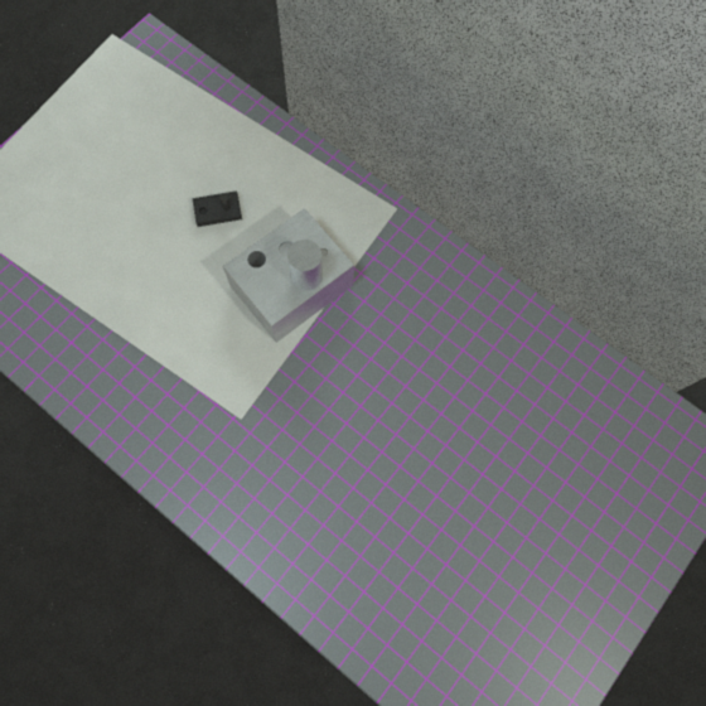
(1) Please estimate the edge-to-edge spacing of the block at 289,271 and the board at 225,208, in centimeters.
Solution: 7.7 centimeters.
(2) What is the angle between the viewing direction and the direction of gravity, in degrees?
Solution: 17 deg.
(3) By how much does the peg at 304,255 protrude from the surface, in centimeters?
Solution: 6.7 centimeters.
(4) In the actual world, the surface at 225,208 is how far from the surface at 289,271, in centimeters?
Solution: 16.9 centimeters.
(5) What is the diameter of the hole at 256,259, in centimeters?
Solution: 2.6 centimeters.
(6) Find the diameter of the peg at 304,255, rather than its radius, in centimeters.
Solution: 4.4 centimeters.
